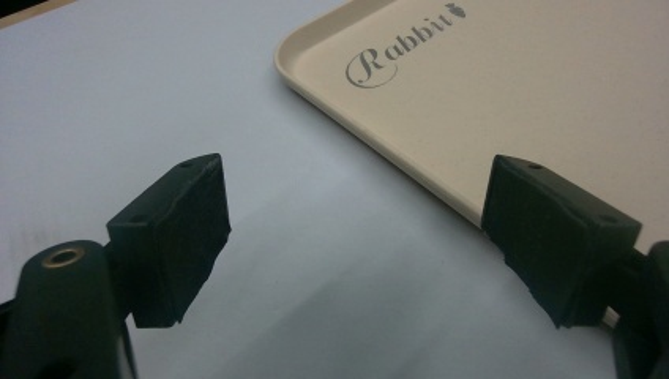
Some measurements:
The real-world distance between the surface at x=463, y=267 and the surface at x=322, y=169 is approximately 0.074 m.
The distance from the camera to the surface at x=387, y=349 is 0.113 m.
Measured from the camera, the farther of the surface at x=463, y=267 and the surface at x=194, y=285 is the surface at x=463, y=267.
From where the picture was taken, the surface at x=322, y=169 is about 0.161 m away.
